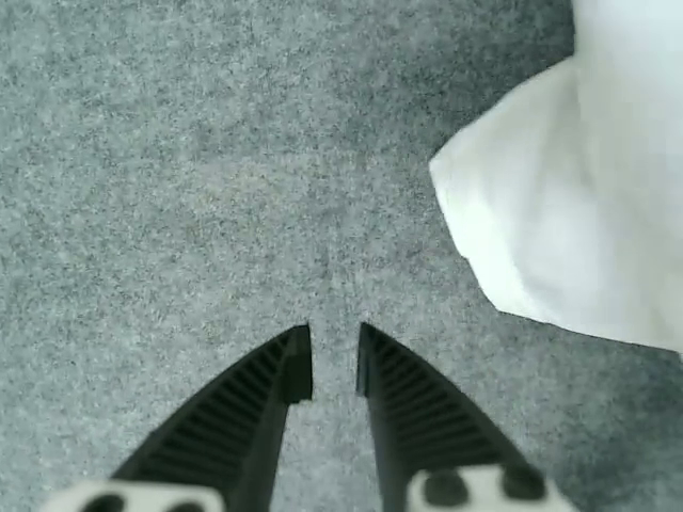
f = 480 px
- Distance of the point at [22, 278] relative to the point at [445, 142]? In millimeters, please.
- About 230 mm
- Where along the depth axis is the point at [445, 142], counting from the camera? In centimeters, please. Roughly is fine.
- About 22 cm
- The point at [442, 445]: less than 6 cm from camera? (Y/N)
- N
